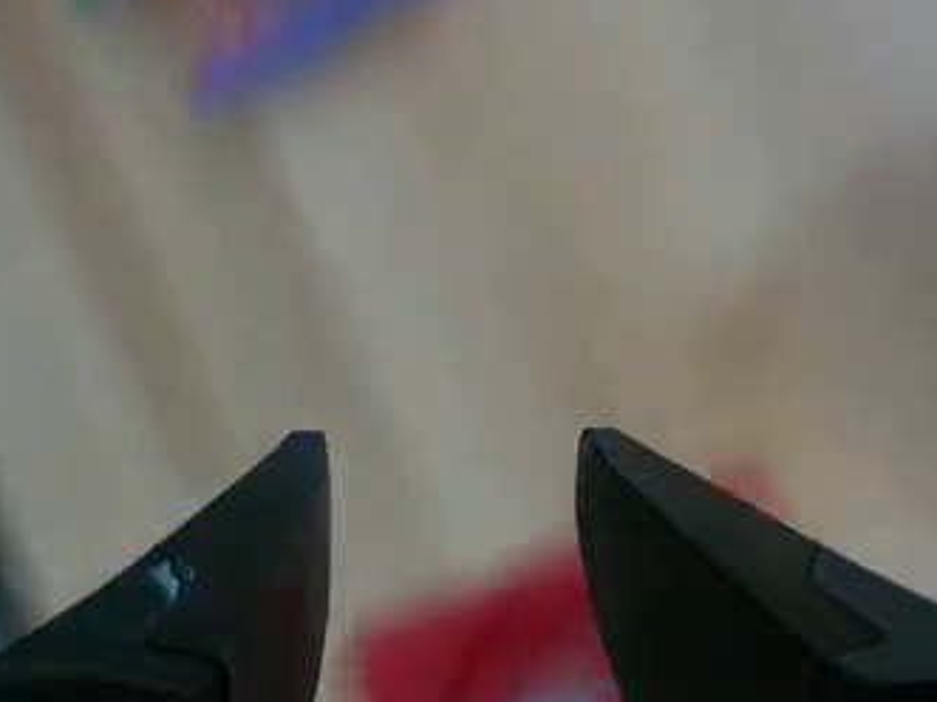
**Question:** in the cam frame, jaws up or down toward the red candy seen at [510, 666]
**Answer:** Down

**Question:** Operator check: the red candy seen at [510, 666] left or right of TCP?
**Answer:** Right

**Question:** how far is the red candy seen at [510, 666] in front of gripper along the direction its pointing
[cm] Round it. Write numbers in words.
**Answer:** Seven centimetres

